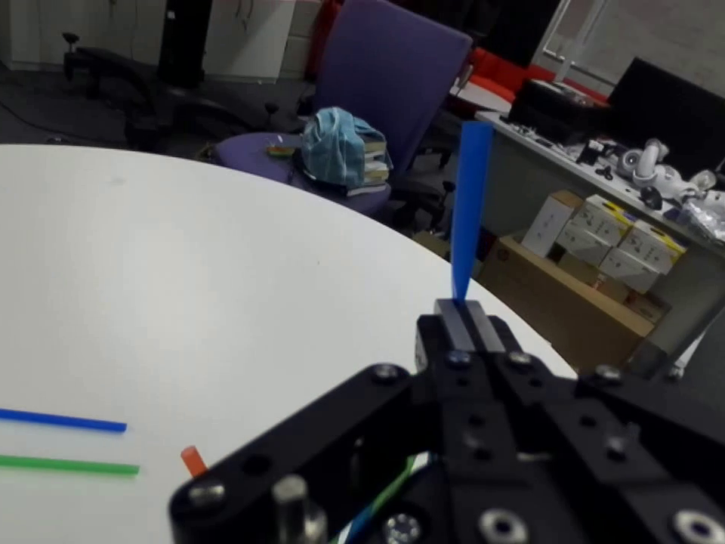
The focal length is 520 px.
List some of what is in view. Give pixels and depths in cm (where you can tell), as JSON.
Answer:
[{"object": "upright blue drinking straw", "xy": [474, 197]}, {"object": "purple office chair", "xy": [387, 84], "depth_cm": 163.4}]

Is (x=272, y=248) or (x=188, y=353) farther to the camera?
(x=272, y=248)

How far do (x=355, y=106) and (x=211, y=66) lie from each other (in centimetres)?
222.2

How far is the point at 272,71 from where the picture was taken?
3895 millimetres

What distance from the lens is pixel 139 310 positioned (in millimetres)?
618

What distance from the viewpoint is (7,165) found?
76.5 centimetres

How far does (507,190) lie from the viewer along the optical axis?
2343 millimetres

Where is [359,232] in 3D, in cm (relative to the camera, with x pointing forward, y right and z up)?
(95.9, -0.6, 7.4)

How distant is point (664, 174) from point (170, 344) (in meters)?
1.948

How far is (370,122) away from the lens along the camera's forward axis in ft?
5.522

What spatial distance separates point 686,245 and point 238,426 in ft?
5.985

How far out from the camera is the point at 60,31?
2719 millimetres

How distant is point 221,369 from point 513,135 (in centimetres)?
186.2

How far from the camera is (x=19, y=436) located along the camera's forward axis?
0.450 m

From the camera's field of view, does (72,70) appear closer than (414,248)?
No

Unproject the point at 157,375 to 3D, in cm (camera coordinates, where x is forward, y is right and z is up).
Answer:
(55.1, -21.9, -11.0)

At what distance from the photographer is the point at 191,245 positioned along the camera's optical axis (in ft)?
2.481

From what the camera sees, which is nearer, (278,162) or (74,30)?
(278,162)
